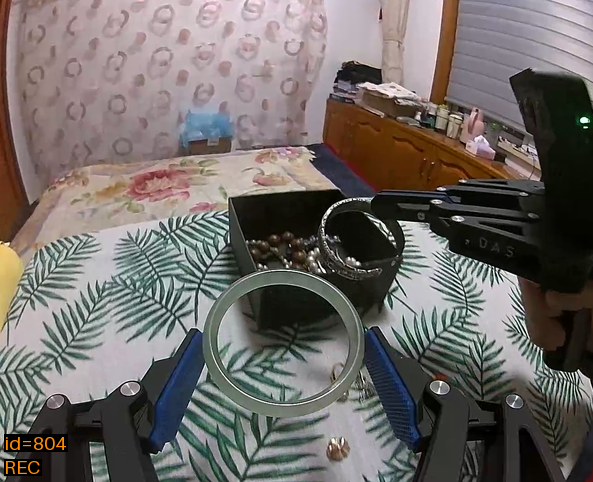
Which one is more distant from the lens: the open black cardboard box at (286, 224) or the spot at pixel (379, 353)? the open black cardboard box at (286, 224)
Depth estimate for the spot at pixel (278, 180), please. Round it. 45 inches
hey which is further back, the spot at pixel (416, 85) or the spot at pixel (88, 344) the spot at pixel (416, 85)
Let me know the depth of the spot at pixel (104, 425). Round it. 2 inches
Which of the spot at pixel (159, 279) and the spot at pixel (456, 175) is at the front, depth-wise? the spot at pixel (159, 279)
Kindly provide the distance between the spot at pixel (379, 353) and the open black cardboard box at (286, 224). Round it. 9 inches
